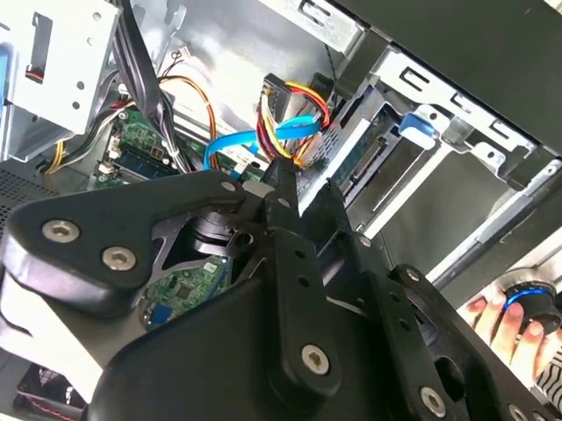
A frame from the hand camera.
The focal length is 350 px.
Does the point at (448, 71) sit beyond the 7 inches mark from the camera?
No
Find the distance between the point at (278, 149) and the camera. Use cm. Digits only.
19.4
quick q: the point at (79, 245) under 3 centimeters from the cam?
No
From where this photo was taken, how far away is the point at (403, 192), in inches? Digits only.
7.1
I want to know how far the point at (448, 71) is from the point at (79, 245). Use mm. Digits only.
134
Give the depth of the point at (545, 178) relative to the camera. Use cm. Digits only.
15.8
